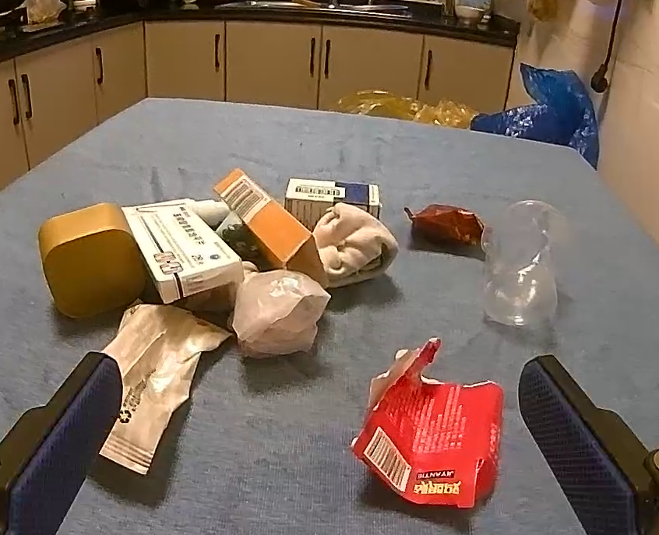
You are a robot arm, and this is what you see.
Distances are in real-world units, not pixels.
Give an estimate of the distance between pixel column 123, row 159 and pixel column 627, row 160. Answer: 0.792 meters
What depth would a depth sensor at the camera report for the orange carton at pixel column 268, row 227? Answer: 0.288 meters
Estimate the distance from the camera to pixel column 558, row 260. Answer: 0.394 meters
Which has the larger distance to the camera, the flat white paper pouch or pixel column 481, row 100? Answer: pixel column 481, row 100
